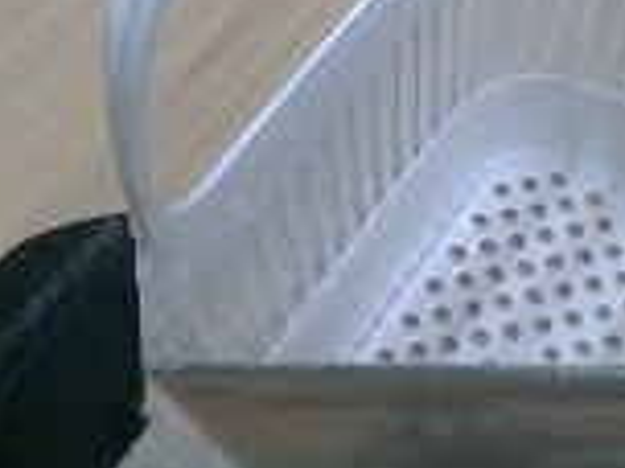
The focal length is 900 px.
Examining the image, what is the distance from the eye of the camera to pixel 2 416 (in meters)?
0.072

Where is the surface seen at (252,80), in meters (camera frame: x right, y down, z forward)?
(-0.018, -0.049, 0.285)

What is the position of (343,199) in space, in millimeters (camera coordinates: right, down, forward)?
(7, -8, 196)

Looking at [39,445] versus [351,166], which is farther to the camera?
[351,166]

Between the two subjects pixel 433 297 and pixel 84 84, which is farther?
pixel 84 84

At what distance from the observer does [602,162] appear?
24.8 cm

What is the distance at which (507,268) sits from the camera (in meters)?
0.241

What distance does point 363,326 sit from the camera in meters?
0.235

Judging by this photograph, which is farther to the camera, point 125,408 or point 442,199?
point 442,199

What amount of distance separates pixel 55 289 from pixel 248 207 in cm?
7.9

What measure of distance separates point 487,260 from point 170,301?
11.6 centimetres

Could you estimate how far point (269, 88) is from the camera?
0.283 metres

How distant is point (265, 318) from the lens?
0.626 ft

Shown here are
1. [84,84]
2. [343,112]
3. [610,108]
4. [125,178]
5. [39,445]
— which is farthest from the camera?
[84,84]

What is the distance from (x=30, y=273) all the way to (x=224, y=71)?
209mm

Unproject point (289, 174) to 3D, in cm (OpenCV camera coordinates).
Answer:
(-0.4, -1.1, 16.8)

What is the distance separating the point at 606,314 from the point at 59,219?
15.6 centimetres

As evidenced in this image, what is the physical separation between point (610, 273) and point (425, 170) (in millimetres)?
59

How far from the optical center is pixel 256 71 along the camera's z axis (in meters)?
0.286

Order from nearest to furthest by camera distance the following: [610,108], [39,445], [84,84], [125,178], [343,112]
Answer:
[39,445]
[125,178]
[343,112]
[610,108]
[84,84]

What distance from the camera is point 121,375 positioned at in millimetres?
96

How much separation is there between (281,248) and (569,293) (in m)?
0.096

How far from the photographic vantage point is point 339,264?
0.215 meters
